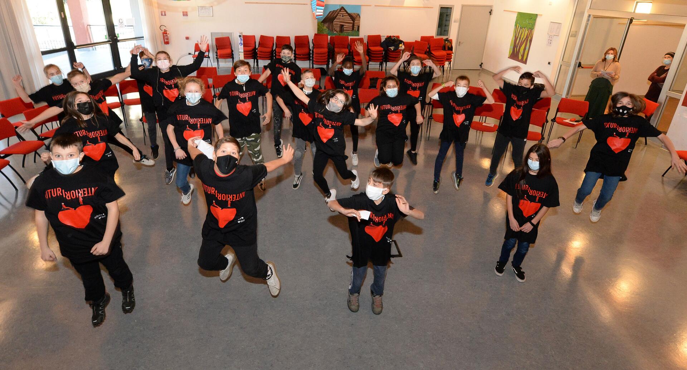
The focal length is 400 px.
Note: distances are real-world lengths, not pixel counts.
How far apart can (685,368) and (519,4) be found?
12137 mm

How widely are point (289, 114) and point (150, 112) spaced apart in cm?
238

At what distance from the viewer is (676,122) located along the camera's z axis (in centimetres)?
774

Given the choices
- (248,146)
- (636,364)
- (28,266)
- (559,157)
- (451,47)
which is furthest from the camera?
(451,47)

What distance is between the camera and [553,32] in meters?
11.0

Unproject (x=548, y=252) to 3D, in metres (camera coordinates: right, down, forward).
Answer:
(2.29, 0.76, 4.46)

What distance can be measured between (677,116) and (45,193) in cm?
995

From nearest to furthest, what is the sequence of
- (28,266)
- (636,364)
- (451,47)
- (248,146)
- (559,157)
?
(636,364) → (28,266) → (248,146) → (559,157) → (451,47)

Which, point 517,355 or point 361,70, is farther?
point 361,70

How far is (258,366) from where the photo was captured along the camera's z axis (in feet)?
9.78

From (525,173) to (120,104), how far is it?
22.9ft

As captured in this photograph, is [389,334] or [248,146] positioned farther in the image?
[248,146]

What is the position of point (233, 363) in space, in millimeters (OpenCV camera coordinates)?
(-833, 1345, 3008)

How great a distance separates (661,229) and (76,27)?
1460 centimetres

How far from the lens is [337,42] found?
13070 millimetres

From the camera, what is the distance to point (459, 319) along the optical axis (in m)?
3.48

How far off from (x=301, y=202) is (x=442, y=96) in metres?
2.33

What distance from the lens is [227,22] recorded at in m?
13.0

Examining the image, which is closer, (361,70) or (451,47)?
(361,70)

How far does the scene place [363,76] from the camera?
8.12 meters

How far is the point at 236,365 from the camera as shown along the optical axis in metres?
2.99

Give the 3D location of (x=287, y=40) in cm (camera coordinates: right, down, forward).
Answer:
(-180, -470, 1293)

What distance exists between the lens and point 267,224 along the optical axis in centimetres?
481
